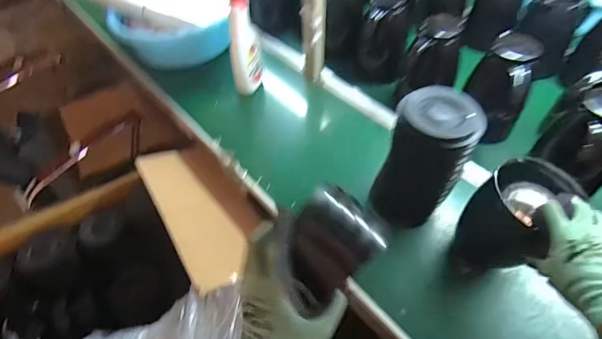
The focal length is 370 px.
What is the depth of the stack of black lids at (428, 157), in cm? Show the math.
Edges: (456, 89), (386, 220)
True span ≈ 26.2 cm
Span in pixels = √((456 − 386)² + (220 − 89)²) = 149 px
Depth = focal length × true span ÷ span in pixels = 370 × 26.2 ÷ 149 = 65.1 cm
